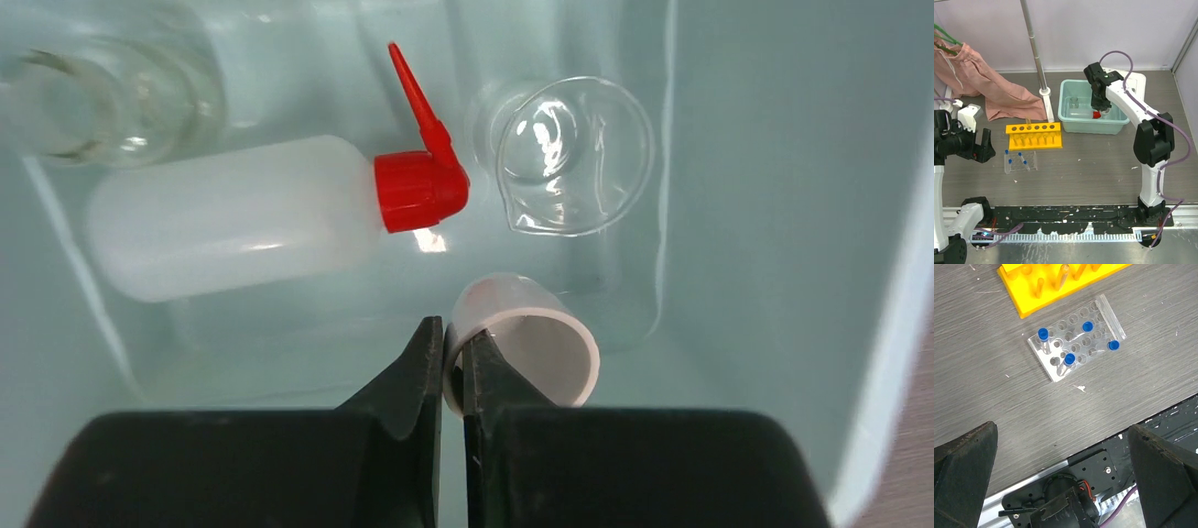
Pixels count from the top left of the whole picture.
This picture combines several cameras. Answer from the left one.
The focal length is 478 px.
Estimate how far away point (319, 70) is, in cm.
21.3
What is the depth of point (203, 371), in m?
0.26
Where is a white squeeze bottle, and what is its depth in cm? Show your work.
Position in the image: (220, 231)
Endpoints: (107, 278), (441, 122)
Span in pixels = √((441 − 107)² + (278 − 122)²) = 369 px
True span ≈ 15.0 cm
Distance = focal length × true span / span in pixels = 478 × 15.0 / 369 = 19.4 cm
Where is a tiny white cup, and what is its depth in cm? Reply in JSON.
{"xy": [540, 351], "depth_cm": 14.6}
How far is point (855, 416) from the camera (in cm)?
13.3
